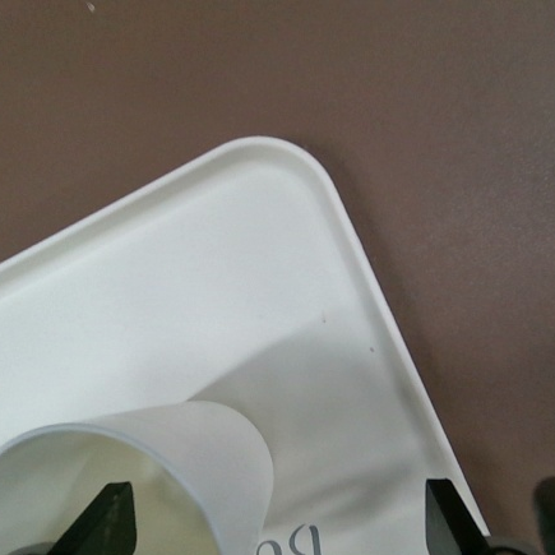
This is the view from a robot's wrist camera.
Along the gripper's pointing direction, how far is the fingertip plane from the tray at (195,281)?
Answer: About 0.047 m.
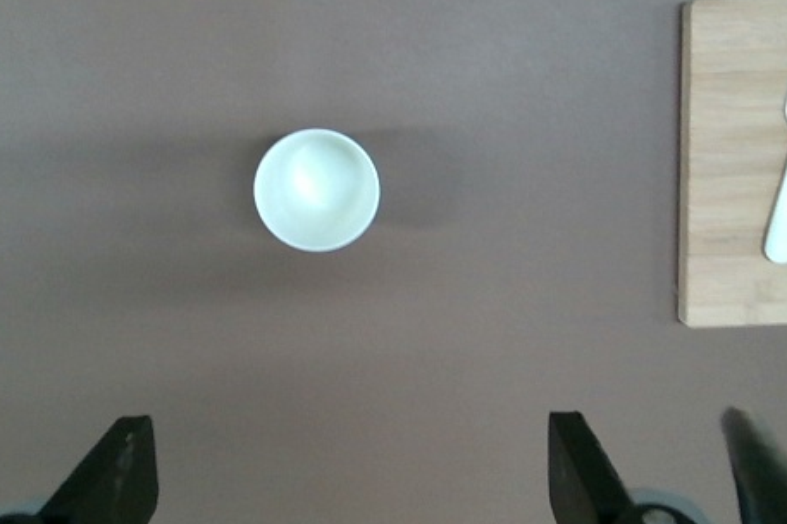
Along the gripper's pointing direction, how far is the fingertip plane from the wooden cutting board at (737,161)?
Answer: About 0.317 m.
